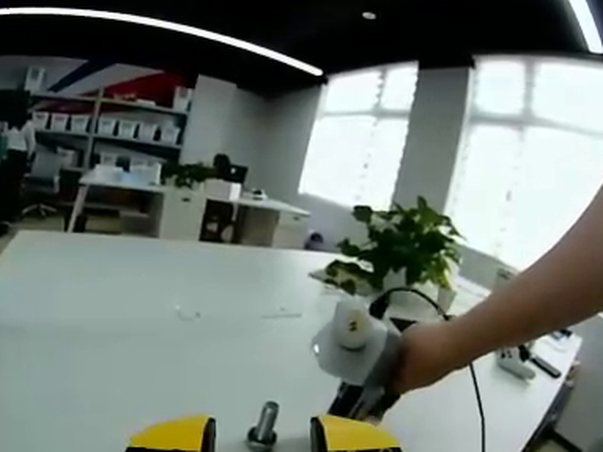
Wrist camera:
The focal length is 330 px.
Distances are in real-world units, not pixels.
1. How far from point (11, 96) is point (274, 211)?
About 11 ft.
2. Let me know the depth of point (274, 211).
About 12 ft.
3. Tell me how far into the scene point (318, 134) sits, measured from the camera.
About 15 ft.
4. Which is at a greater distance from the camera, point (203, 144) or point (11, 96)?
Point (203, 144).
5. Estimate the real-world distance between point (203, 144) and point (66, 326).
About 18 ft.
